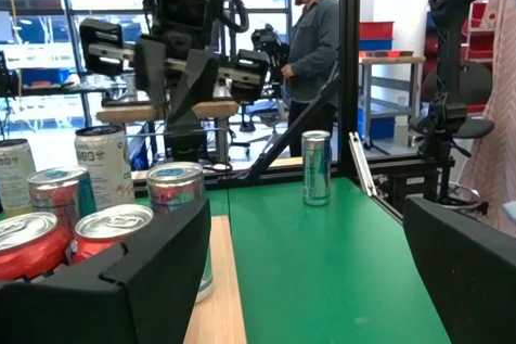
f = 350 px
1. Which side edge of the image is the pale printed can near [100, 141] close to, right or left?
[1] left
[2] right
[1]
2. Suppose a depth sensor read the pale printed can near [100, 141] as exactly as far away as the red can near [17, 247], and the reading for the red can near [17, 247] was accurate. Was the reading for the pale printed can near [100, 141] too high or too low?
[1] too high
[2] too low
[2]
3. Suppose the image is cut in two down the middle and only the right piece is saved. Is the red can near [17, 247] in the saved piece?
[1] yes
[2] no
[2]
